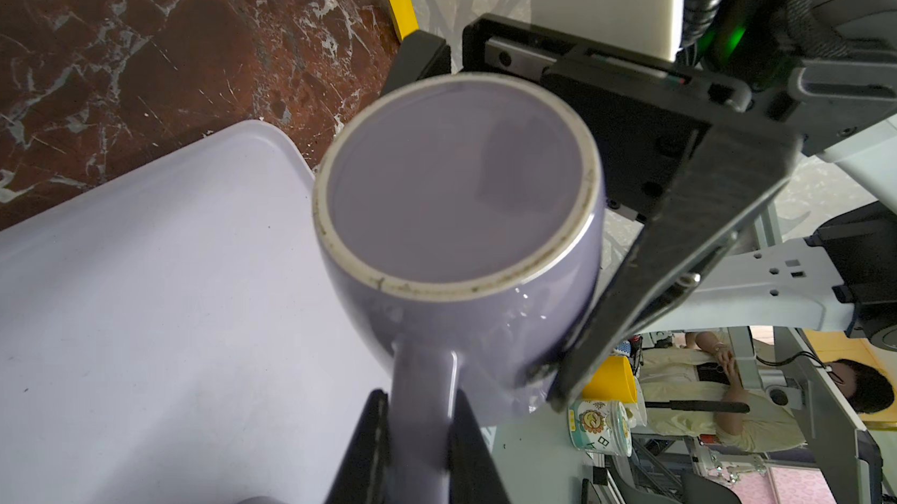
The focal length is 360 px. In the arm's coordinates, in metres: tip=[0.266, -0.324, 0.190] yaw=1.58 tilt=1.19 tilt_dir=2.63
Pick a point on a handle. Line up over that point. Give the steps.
Handle: pixel (426, 369)
Going straight down, the gripper lands at: (152, 410)
Offset right in the image ≈ -0.018 m, after correcting for the viewing angle (in raw pixels, the point is right of the landing spot)
Offset up in the image ≈ 0.008 m
Image right, in the arm's axes = (cos(yaw), sin(yaw)) = (cos(1.58), sin(1.58)) = (-0.009, 1.000)
Image up, in the arm's axes = (-sin(yaw), cos(yaw)) = (-1.000, -0.009)
Move = offset right · image right + offset up · image up = -0.018 · (-0.009, 1.000) + 0.008 · (-1.000, -0.009) = (-0.008, -0.018) m
Target = tip + move = (0.266, -0.324) + (-0.008, -0.018) = (0.258, -0.342) m
Distance to move = √((-0.008)² + (-0.018)²) = 0.01970 m
Lined up before the move (within 0.02 m)? 0.01970 < 0.02, so yes
